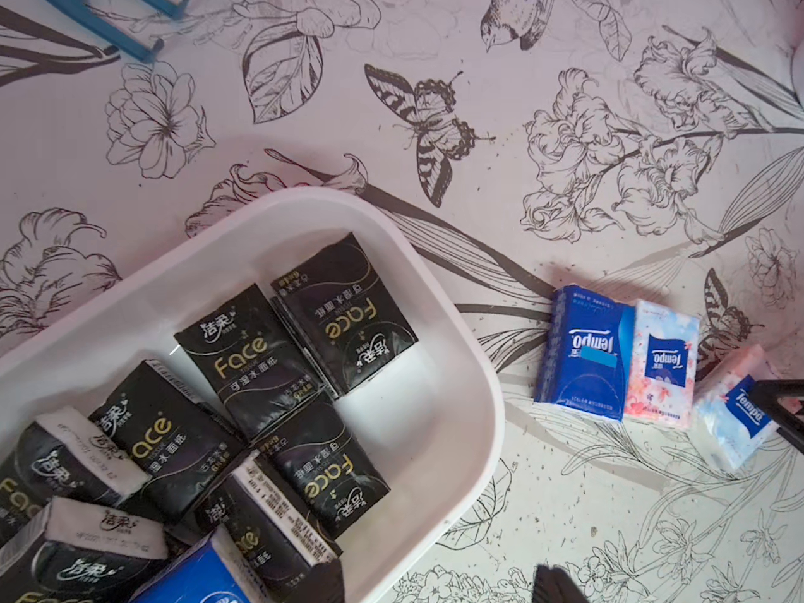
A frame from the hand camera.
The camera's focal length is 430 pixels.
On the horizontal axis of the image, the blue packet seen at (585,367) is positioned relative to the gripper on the right.
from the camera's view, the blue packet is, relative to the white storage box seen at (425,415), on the right.
